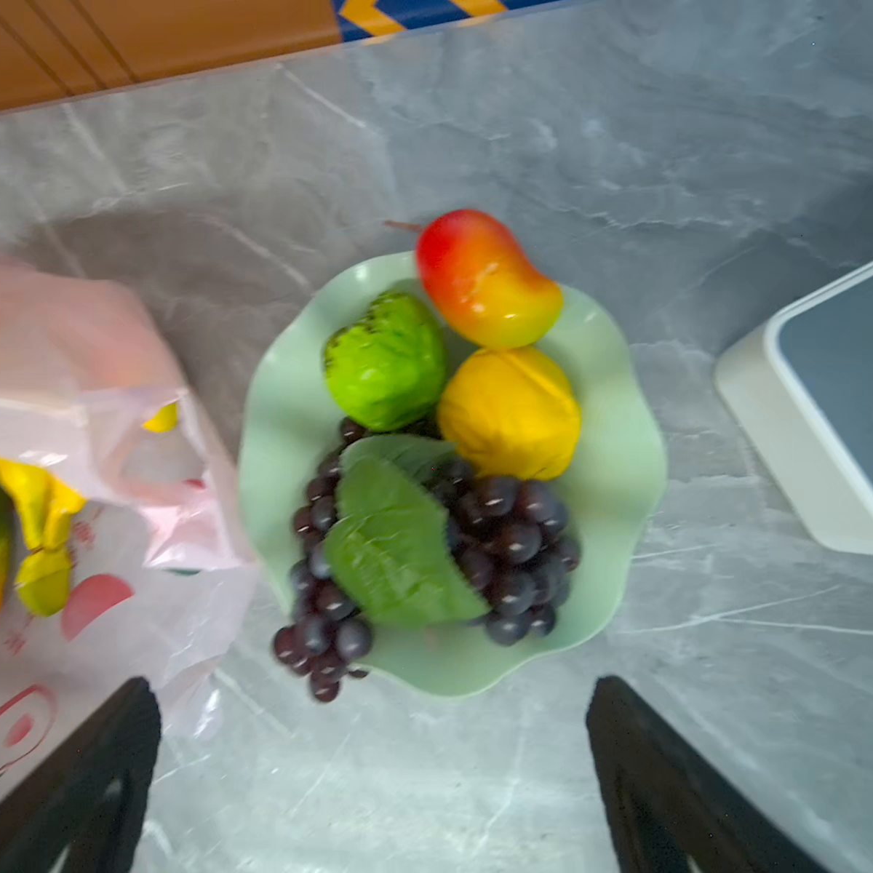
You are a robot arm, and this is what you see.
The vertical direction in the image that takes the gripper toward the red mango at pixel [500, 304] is up.
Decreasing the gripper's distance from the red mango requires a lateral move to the right.
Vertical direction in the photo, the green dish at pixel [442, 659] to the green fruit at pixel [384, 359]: up.
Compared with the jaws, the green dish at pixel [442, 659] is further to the right in the image.
